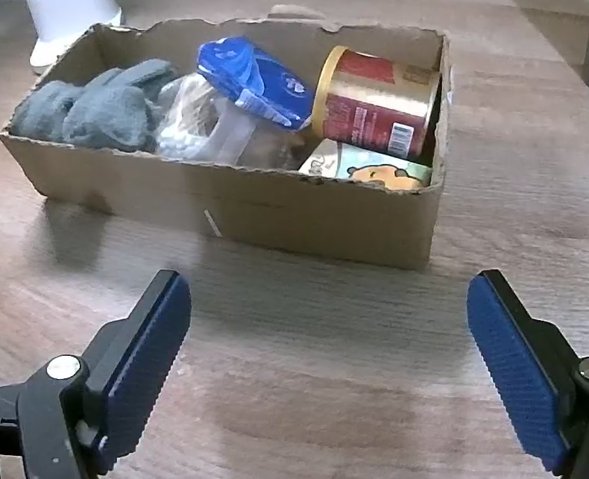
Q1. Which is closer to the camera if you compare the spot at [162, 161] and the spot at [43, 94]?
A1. The spot at [162, 161].

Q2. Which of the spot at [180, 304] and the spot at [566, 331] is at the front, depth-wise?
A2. The spot at [180, 304].

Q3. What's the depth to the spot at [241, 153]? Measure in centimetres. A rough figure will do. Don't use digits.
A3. Twenty-three centimetres.

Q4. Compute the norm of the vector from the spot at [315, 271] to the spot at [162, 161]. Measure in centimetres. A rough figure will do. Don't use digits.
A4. Nine centimetres.

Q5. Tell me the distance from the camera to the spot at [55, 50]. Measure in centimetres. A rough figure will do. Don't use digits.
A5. Thirty-nine centimetres.

